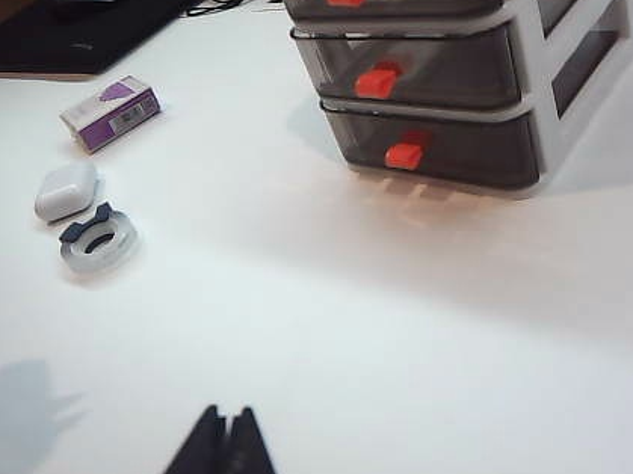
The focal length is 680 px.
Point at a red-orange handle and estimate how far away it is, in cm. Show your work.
Location: (375, 80)
Opposite edges: (355, 81), (396, 81)
Span in pixels = 396 - 355 = 41 px
Actual span ≈ 2.1 cm
Distance from the camera = focal length * actual span / span in pixels = 680 * 2.1 / 41 = 34.8 cm
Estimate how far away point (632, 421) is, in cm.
24.7
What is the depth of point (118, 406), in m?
0.342
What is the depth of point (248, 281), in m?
0.384
